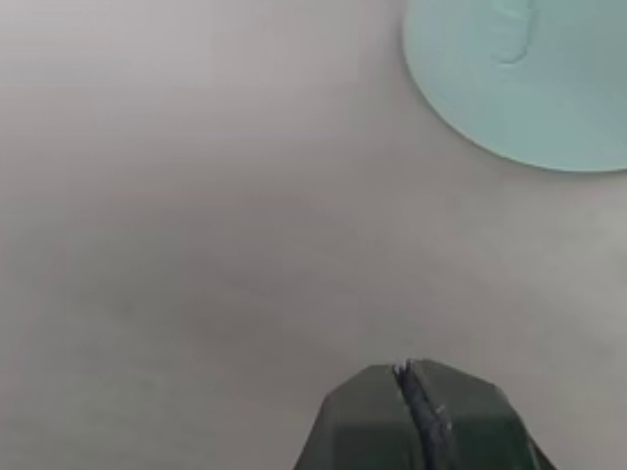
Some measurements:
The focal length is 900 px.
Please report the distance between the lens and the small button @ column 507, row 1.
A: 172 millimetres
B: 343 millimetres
A
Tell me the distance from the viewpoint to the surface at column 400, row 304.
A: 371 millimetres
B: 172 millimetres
B
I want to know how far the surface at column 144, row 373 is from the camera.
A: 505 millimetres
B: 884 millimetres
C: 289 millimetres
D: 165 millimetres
D
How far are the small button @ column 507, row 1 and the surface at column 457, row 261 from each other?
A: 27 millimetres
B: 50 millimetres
B
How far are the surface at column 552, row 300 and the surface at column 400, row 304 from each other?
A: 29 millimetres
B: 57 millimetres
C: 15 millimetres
A
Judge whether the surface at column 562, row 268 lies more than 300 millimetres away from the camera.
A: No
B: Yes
A
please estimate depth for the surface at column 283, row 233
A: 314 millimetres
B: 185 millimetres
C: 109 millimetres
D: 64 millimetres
B
